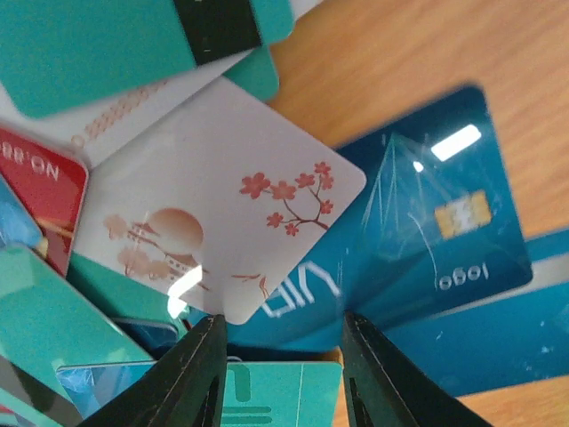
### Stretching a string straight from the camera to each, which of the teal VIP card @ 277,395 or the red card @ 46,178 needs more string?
The teal VIP card.

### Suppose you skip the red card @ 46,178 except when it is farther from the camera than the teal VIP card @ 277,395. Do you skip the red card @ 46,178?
Yes.

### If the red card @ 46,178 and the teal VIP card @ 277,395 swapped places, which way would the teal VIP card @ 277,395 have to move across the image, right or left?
Left.

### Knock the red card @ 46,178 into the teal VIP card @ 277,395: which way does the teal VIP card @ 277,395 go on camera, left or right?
Right.

